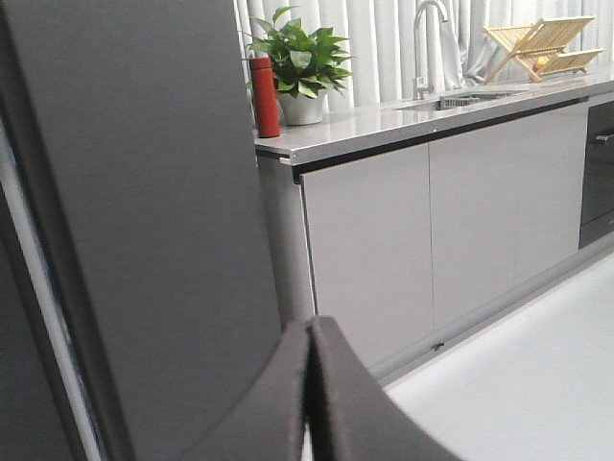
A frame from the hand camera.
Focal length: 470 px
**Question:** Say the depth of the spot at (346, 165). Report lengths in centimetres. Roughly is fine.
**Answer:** 126 centimetres.

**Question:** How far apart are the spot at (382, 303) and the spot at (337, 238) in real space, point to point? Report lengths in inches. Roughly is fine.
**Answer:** Approximately 12 inches.

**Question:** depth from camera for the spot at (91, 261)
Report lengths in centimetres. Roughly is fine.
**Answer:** 76 centimetres or so.

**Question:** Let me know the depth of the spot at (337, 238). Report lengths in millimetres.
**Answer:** Close to 1289 millimetres.

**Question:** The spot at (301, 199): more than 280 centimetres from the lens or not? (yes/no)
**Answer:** No.

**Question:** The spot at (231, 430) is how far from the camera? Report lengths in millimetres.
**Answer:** Around 69 millimetres.

